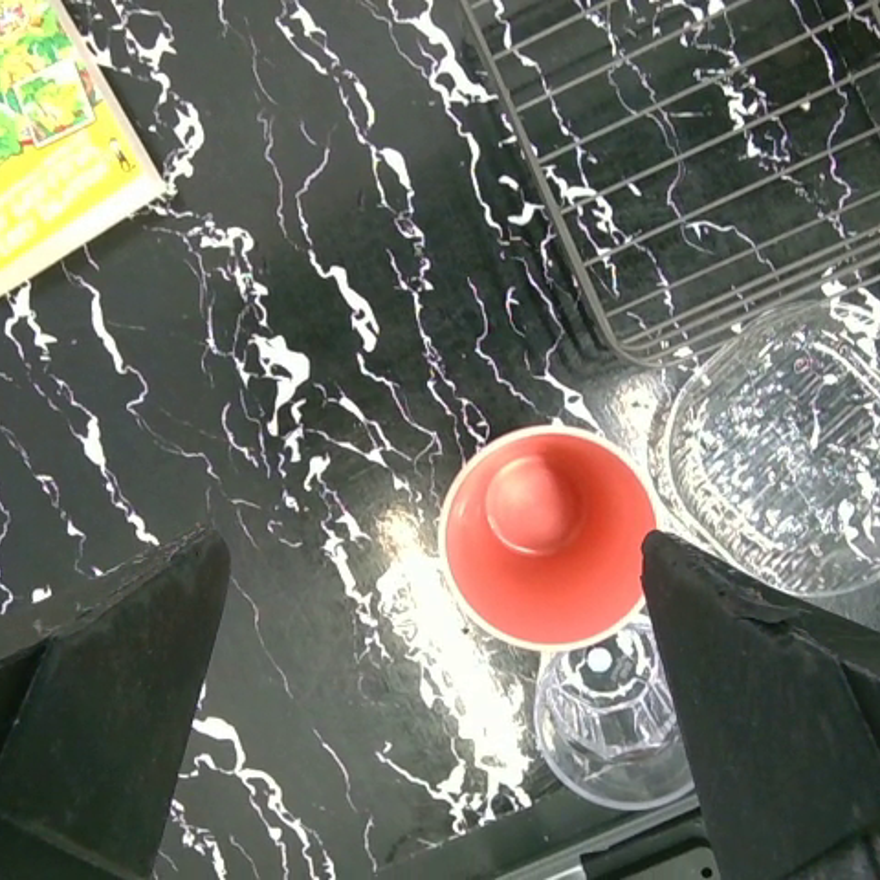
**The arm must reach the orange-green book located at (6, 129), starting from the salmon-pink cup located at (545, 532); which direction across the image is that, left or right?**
left

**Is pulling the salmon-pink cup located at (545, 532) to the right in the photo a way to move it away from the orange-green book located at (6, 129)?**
yes

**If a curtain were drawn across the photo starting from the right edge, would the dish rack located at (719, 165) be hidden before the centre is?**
yes

